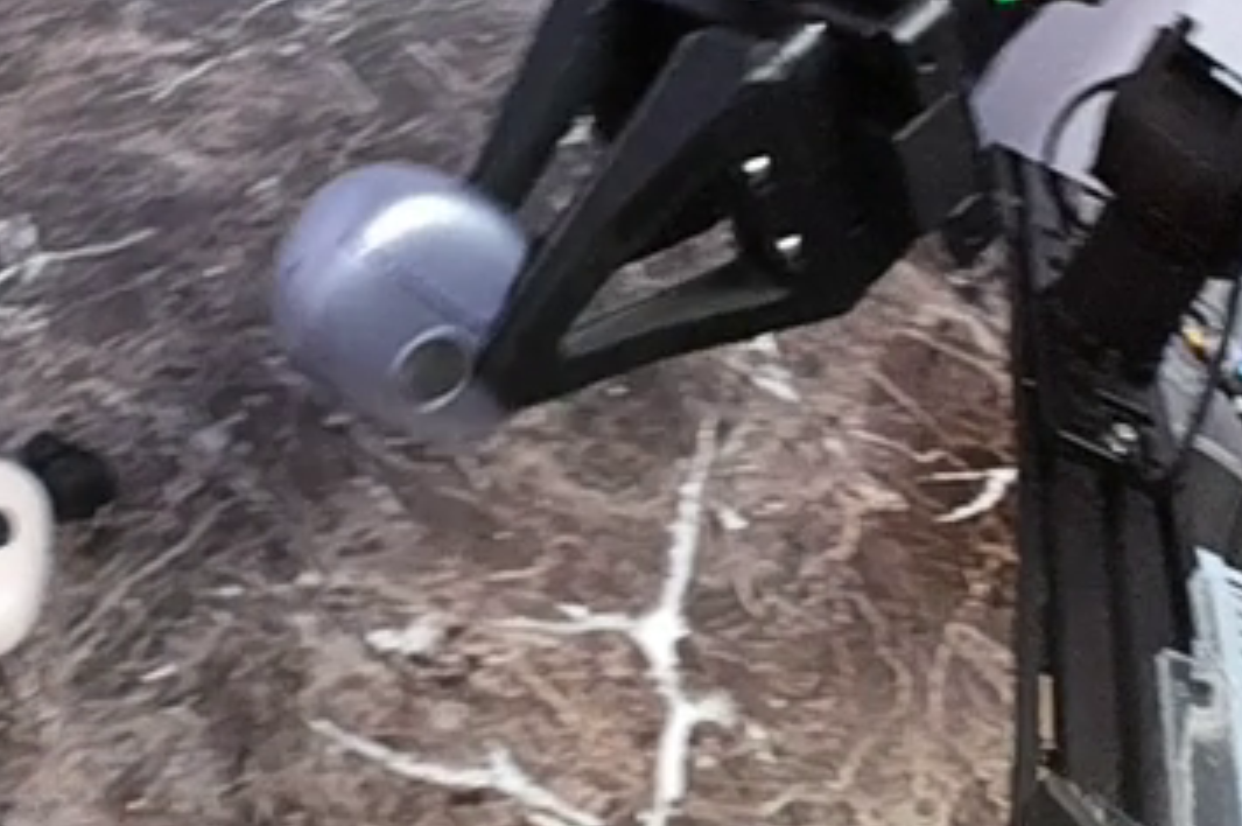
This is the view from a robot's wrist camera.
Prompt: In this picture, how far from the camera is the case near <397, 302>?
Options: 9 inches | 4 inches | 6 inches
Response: 9 inches

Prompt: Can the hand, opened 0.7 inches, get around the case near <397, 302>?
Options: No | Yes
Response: No

